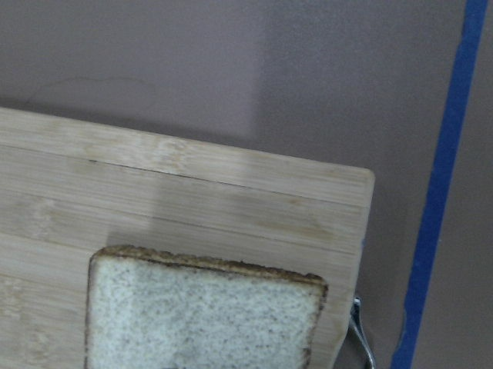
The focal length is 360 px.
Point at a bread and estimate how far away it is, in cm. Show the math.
Pixel: (165, 310)
Edges: (87, 307), (321, 307)
Size in pixels = 321 − 87 = 234 px
Real size ≈ 10.7 cm
Depth = focal length × real size / size in pixels = 360 × 10.7 / 234 = 16.5 cm
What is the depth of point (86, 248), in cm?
18.0
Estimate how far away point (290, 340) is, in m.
0.160
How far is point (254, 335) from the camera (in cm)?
15.9
